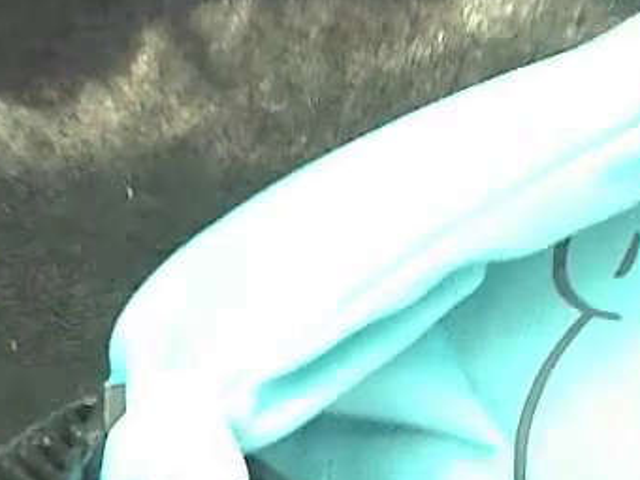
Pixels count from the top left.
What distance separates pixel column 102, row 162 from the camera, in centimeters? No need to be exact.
17 cm or so.
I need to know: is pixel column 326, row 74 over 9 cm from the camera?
Yes
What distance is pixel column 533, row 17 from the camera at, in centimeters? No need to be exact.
17 cm.
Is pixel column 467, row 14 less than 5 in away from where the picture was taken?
No
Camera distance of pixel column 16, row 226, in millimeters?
Looks like 171 mm.
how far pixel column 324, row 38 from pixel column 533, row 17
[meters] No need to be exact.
I get 0.04 m.
